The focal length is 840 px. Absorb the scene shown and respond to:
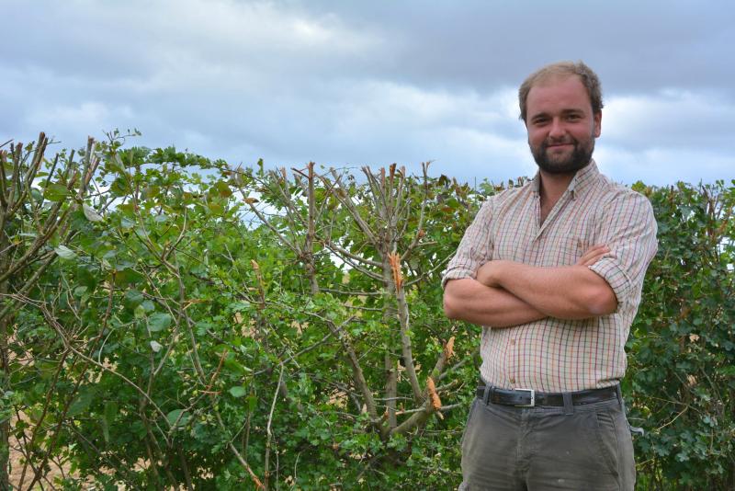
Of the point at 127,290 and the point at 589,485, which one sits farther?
the point at 127,290

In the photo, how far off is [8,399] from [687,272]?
390 cm

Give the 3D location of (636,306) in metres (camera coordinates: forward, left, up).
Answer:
(3.25, -1.04, -0.24)

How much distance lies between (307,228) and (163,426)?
4.35 ft

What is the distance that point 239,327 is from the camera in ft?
14.1

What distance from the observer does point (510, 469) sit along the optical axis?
10.3ft

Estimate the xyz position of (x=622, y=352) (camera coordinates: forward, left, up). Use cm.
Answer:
(315, -96, -40)

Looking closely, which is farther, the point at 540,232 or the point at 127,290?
the point at 127,290

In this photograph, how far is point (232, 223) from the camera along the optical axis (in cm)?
505

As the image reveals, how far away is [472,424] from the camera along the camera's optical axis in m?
3.32

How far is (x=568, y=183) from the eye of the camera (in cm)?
339

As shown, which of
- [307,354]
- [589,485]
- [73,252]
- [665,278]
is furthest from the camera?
[665,278]

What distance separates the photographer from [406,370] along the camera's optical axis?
4.39 metres

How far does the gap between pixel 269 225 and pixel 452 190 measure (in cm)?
117

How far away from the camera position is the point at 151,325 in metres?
3.80

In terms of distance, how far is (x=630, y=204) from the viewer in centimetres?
317

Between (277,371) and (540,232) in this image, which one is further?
(277,371)

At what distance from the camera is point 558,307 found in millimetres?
3014

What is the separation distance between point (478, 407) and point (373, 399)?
1.39 metres

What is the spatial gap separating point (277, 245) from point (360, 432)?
1.26 m

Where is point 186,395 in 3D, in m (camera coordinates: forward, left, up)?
(4.39, 0.95, -0.78)

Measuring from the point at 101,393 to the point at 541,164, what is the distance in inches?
98.3

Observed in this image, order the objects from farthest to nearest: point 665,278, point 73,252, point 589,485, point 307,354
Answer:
point 665,278, point 307,354, point 73,252, point 589,485
